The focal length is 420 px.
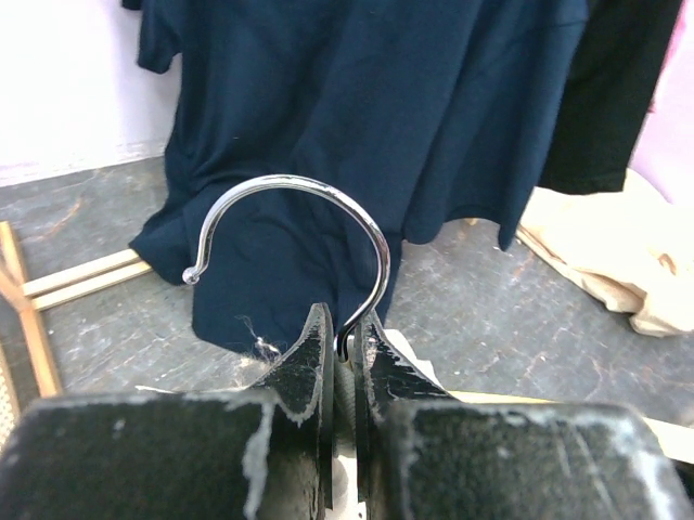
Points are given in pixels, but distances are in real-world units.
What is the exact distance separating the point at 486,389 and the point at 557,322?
16.4 centimetres

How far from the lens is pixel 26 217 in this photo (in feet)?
1.834

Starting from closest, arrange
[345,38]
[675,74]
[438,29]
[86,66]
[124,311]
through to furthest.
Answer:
[438,29]
[345,38]
[124,311]
[86,66]
[675,74]

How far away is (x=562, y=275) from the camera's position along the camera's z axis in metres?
0.642

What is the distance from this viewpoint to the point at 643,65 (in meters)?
0.352

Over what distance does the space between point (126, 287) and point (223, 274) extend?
0.129m

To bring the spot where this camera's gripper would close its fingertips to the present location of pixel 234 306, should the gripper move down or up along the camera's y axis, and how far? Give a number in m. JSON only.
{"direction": "down", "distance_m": 0.036}

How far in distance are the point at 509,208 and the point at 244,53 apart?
0.988 ft

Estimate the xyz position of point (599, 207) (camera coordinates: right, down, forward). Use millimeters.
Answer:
(383, -81, 656)

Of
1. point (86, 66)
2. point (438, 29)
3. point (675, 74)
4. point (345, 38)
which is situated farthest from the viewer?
point (675, 74)

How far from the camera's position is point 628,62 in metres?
0.356

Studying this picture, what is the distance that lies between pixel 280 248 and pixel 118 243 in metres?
0.221

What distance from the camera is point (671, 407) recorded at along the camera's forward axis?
0.526m

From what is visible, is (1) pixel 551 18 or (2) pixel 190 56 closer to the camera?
(1) pixel 551 18

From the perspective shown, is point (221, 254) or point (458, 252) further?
point (458, 252)

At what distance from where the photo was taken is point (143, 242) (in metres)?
0.487

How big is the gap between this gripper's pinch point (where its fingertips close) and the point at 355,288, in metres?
0.361

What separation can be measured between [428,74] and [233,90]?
0.233 meters

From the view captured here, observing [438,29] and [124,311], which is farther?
[124,311]

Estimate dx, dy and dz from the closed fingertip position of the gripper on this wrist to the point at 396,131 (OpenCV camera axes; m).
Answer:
(0.039, -0.129, 0.215)

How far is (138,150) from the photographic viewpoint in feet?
2.141

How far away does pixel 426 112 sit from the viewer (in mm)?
339

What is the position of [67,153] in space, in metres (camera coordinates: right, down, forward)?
(-0.416, -0.155, 0.609)

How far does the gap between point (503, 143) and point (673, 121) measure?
0.484 meters

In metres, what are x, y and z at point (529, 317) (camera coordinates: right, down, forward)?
(0.243, 0.081, 0.581)

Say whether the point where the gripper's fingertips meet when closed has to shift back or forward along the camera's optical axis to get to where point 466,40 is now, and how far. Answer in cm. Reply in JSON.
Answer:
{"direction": "forward", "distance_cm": 15.3}

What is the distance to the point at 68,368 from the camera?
1.459 feet
